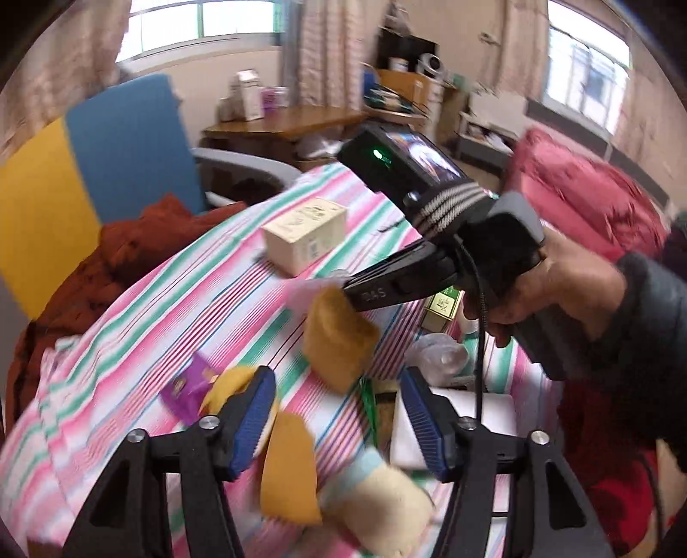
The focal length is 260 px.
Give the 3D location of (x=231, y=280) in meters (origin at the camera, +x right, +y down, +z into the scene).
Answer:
(-0.126, -0.023, 0.297)

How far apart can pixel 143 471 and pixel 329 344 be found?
5.95 inches

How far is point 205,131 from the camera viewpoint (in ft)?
2.798

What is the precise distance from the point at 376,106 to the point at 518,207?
1.591 metres

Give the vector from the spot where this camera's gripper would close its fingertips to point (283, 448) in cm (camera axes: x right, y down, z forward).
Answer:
(-3.1, 5.1, 0.3)

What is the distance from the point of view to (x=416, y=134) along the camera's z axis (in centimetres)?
14.5

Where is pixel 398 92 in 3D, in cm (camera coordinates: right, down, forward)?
(44.4, -150.5, 144.3)

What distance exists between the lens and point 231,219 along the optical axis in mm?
364

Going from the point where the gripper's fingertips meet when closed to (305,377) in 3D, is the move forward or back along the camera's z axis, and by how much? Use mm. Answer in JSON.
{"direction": "forward", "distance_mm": 93}

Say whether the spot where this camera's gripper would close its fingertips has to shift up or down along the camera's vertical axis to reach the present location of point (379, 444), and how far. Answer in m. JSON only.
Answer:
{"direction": "down", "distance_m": 0.070}

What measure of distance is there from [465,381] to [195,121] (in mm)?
1284

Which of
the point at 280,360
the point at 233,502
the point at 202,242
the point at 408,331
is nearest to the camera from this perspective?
the point at 233,502

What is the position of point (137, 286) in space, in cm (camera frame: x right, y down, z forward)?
(-27.2, -1.8, 28.3)

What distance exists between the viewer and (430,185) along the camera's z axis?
114mm

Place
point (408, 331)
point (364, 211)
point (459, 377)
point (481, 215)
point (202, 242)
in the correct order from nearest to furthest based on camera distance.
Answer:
point (481, 215) → point (459, 377) → point (408, 331) → point (202, 242) → point (364, 211)

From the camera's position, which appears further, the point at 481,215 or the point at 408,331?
the point at 408,331

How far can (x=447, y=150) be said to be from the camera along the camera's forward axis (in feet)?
7.079

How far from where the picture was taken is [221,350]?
238 millimetres

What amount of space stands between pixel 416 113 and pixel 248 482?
70.80 inches

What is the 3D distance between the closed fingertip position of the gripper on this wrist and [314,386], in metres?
0.099

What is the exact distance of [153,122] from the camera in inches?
20.36

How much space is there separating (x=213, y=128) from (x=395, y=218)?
961 millimetres

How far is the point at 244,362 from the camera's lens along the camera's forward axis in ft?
0.758

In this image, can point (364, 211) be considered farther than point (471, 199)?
Yes

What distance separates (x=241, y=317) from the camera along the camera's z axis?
0.866 ft

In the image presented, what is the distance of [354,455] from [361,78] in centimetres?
165.7

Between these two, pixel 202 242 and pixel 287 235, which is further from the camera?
pixel 202 242
